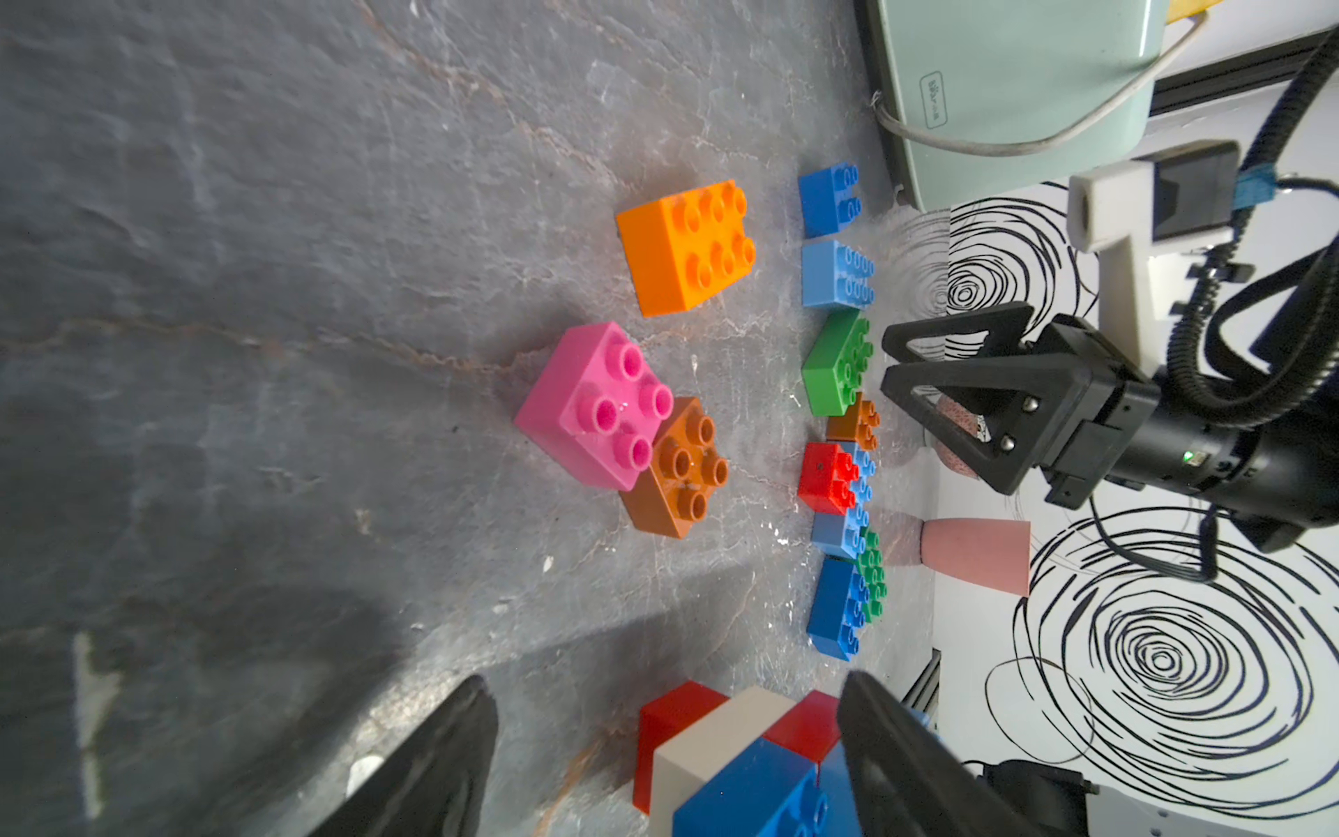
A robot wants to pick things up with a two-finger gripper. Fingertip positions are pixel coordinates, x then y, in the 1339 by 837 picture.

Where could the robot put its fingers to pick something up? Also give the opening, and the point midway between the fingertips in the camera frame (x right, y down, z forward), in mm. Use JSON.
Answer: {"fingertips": [[659, 162], [699, 326]], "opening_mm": 54, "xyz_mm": [6, -58, 167]}

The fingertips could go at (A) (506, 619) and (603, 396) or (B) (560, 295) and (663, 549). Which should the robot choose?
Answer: B

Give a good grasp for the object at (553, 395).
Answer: [[587, 529], [663, 353]]

